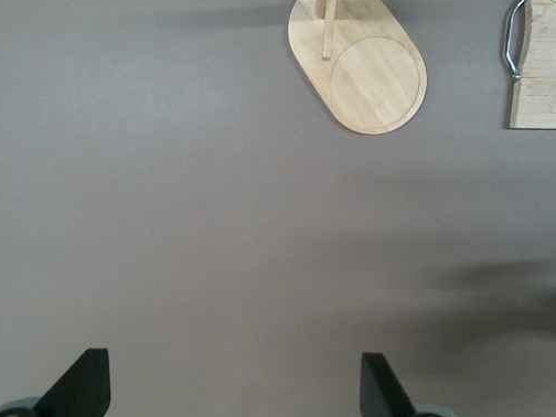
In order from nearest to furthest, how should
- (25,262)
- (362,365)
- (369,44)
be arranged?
(362,365) < (369,44) < (25,262)

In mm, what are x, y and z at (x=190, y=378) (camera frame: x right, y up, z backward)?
(-141, -274, -676)

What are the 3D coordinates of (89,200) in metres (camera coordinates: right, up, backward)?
(-0.279, 0.012, -0.624)

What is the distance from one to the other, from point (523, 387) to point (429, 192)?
0.35 metres

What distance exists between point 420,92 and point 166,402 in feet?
2.01

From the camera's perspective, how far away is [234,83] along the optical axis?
0.59m

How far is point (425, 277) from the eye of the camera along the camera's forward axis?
25.12 inches

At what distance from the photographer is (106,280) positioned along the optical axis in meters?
0.65

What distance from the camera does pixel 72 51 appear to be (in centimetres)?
58.6

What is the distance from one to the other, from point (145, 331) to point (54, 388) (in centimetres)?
58.0

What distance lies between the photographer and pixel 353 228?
62.7 cm

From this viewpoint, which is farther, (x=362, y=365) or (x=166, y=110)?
(x=166, y=110)

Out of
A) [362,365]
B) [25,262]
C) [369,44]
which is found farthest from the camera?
[25,262]

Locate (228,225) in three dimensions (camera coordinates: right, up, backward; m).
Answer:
(-0.073, -0.025, -0.628)

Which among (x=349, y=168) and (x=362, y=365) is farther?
(x=349, y=168)

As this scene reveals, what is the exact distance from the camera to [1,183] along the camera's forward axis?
2.039ft

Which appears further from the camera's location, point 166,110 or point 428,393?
point 428,393

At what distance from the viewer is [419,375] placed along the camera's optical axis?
0.67 m

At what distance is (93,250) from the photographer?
25.13 inches

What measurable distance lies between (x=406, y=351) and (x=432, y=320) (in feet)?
0.21

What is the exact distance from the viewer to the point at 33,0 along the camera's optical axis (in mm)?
573

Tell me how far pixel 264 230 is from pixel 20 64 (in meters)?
0.42

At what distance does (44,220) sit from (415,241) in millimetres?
553
